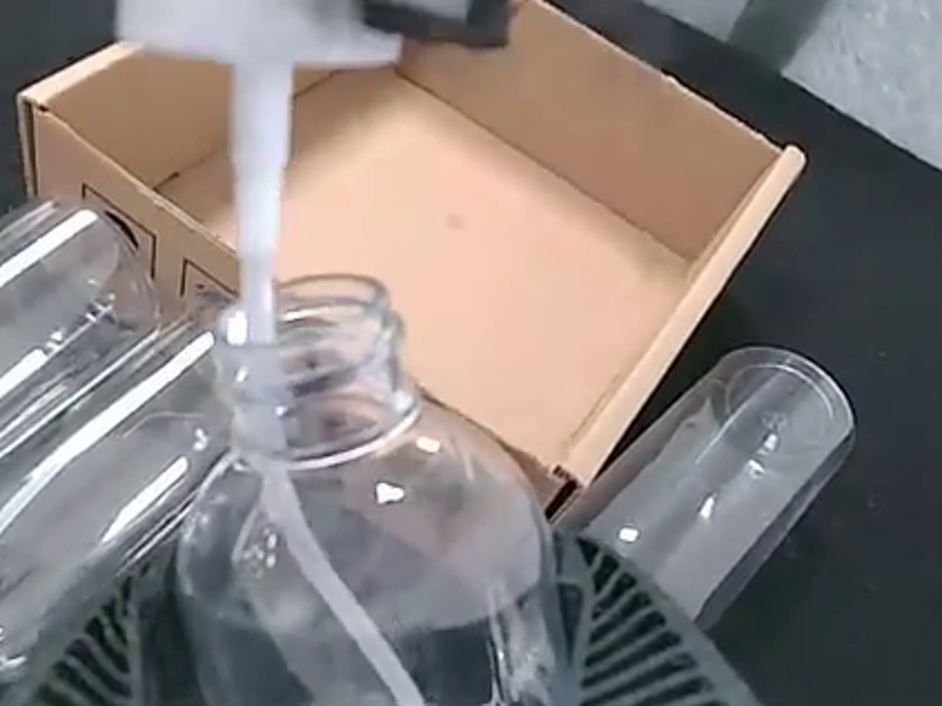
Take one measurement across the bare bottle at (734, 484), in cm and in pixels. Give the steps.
True size ≈ 4.0 cm
Endpoints: (657, 420), (789, 529)
Size in the image = √((789 - 657)² + (529 - 420)²) = 171 px
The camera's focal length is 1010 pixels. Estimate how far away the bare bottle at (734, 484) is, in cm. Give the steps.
Distance from the camera = focal length × true size / size in the image = 1010 × 4.0 / 171 = 23.6 cm
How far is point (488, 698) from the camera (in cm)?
10.9
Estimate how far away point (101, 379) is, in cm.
21.5
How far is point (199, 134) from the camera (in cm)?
29.3
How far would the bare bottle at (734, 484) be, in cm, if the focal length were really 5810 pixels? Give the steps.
Distance from the camera = focal length × true size / size in the image = 5810 × 4.0 / 171 = 135.9 cm
